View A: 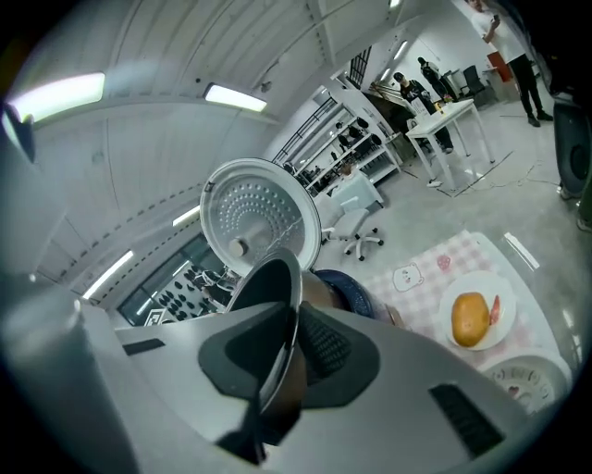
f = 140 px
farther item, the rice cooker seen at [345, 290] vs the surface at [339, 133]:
the surface at [339, 133]
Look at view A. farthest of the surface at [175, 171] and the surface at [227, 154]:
the surface at [227, 154]
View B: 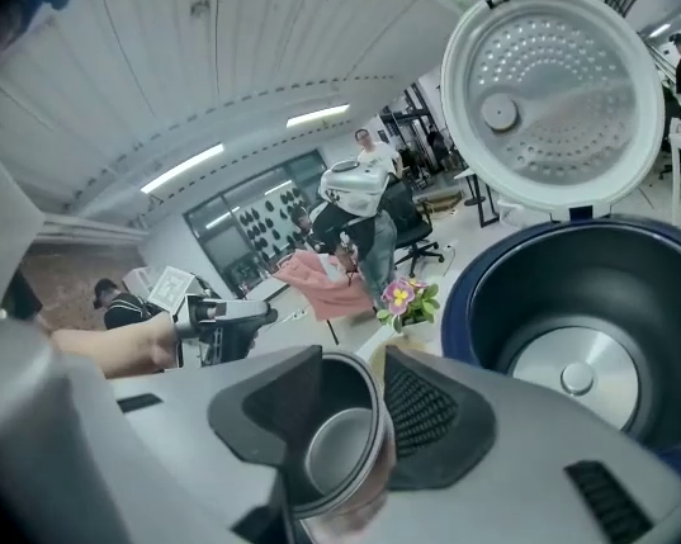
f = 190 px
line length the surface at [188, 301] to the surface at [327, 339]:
1.81 m
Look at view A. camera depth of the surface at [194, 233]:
4.08 m
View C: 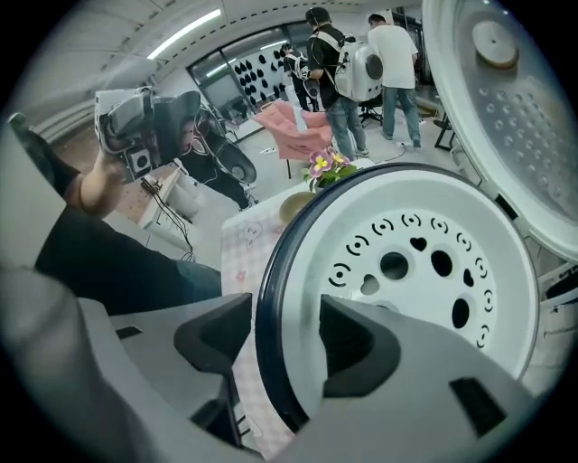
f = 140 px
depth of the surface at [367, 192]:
0.11 m
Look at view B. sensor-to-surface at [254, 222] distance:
4.07 m
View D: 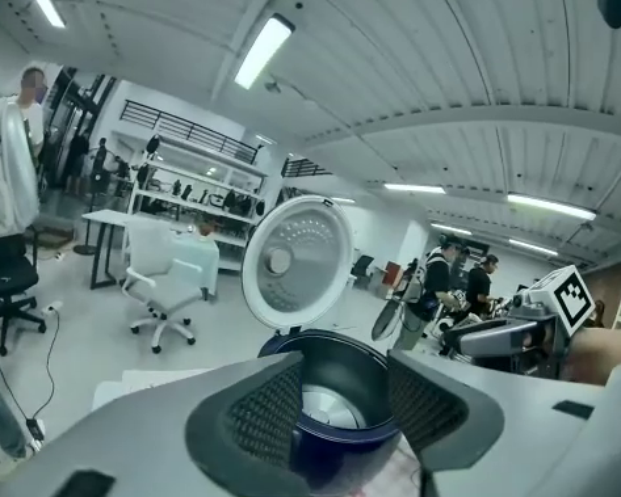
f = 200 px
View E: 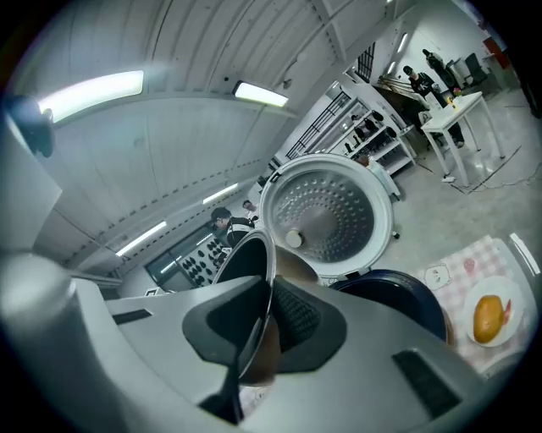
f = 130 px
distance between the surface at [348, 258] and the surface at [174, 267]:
4.77 m
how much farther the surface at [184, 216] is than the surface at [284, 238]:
3.19 m
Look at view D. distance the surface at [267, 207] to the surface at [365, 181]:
2.60 m
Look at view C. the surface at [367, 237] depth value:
0.11 m
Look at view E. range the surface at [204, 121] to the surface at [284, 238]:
2.18 m
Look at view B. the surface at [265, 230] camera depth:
4.19 m
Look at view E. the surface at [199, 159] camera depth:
2.19 m
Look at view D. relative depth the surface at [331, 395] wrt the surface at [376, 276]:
-4.38 m
